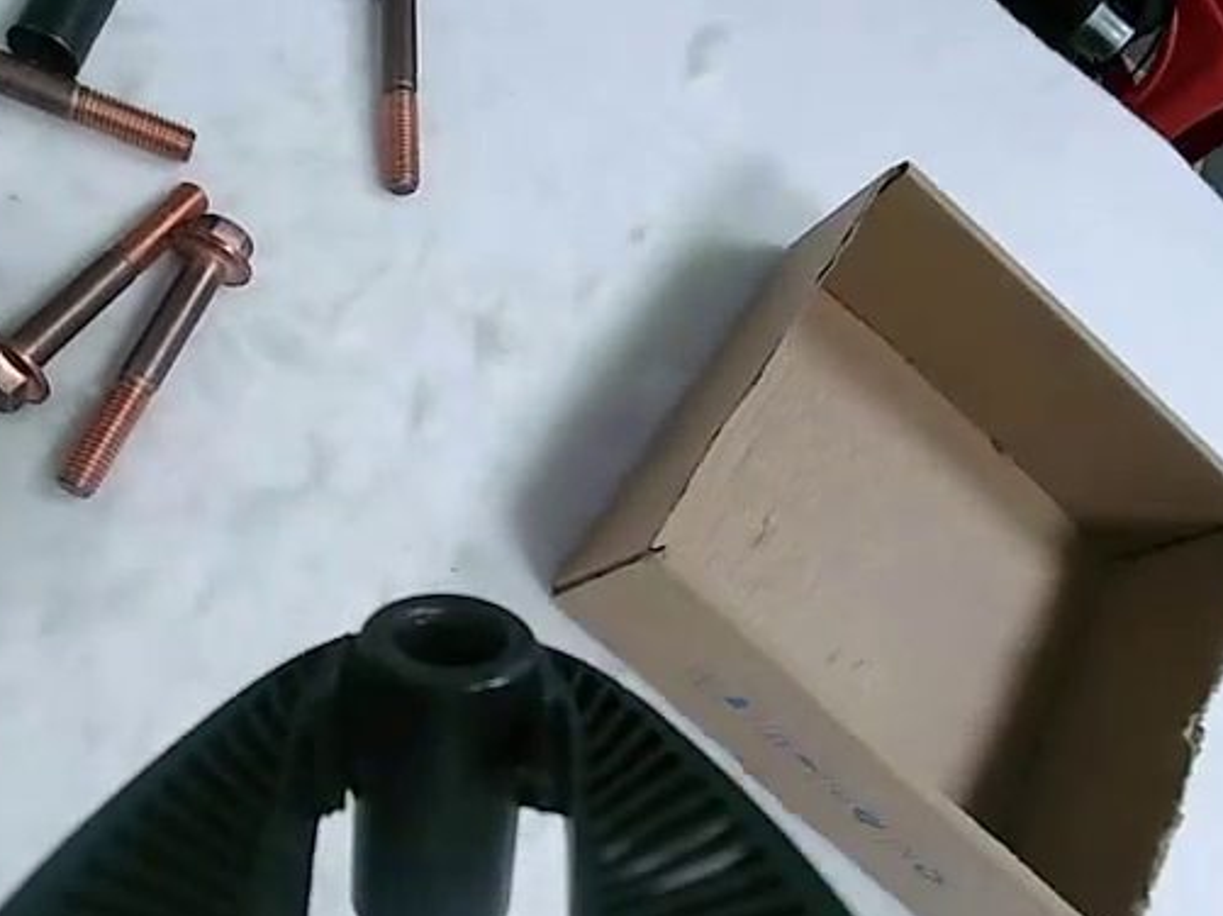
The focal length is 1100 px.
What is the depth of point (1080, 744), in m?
0.309
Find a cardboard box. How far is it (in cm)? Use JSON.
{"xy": [922, 556], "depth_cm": 32.3}
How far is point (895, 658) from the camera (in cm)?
30.9
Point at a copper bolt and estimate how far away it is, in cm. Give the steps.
Position in the image: (213, 244)
Endpoints: (60, 468), (236, 225)
Apparent size = √((236 − 60)² + (468 − 225)²) = 300 px
Actual size ≈ 7.0 cm
Depth = focal length × actual size ÷ apparent size = 1100 × 7.0 ÷ 300 = 25.7 cm
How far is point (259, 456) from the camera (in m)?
0.262
